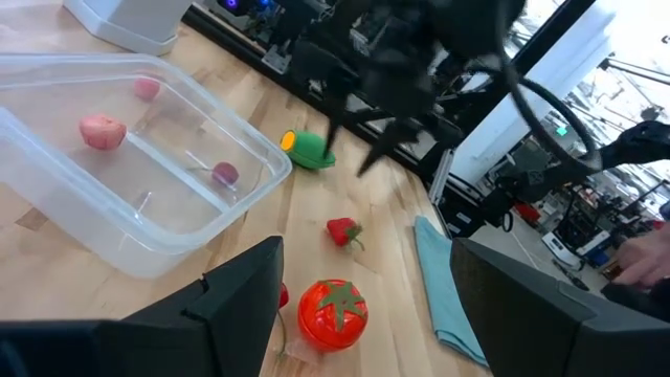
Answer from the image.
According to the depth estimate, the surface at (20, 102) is 214 mm from the camera.
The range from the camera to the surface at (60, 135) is 278 mm.
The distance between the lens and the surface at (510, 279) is 76 mm.
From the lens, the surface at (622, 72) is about 3704 mm away.
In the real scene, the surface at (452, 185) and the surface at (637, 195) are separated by 3658 mm, point to point.
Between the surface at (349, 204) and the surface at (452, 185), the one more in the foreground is the surface at (349, 204).
